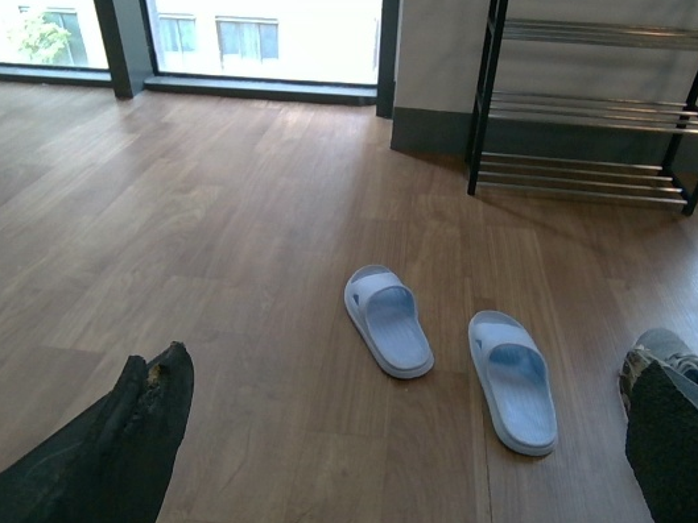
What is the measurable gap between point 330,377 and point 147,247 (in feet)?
1.613

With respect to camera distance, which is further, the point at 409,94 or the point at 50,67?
the point at 50,67

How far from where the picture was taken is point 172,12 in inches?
70.19

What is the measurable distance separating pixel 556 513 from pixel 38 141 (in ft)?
4.936

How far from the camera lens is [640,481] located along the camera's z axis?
9.2cm

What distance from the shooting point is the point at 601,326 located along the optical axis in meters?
0.845

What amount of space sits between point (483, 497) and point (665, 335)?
0.412 meters

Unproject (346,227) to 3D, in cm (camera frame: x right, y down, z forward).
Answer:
(-0.5, -7.1, 108.3)

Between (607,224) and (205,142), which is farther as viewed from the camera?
(205,142)

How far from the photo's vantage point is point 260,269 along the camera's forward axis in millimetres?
961

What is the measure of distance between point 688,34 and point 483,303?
749 mm

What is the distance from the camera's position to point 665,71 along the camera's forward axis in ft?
3.805

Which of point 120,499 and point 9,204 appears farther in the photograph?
point 9,204

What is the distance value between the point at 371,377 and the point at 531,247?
1.544 feet

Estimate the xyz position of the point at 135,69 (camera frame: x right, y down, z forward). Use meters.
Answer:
(-0.735, -0.662, 1.792)

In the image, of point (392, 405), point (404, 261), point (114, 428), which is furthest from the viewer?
point (404, 261)

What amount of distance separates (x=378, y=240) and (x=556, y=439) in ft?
1.658

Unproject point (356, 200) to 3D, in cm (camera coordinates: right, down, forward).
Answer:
(1.8, -13.7, 118.2)

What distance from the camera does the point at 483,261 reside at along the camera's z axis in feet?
3.247

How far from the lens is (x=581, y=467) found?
0.655m

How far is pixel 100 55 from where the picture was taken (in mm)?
1931

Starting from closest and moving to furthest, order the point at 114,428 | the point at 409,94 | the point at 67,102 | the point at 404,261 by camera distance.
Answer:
the point at 114,428 < the point at 404,261 < the point at 409,94 < the point at 67,102

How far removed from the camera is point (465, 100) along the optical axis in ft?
4.165
